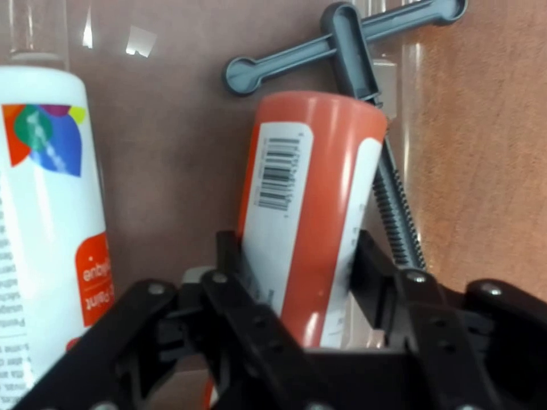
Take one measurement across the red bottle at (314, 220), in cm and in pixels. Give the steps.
Physical size ≈ 4.3 cm
Endpoints: (241, 205), (359, 229)
Size in pixels = √((359 - 241)² + (229 - 205)²) = 120 px
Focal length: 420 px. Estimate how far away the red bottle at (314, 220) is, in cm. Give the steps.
Depth = focal length × physical size / size in pixels = 420 × 4.3 / 120 = 15.1 cm
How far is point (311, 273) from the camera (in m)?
0.143
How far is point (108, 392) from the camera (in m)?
0.083
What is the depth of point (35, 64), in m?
0.172
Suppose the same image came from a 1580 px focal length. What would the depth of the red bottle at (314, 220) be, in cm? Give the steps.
Depth = focal length × physical size / size in pixels = 1580 × 4.3 / 120 = 56.6 cm
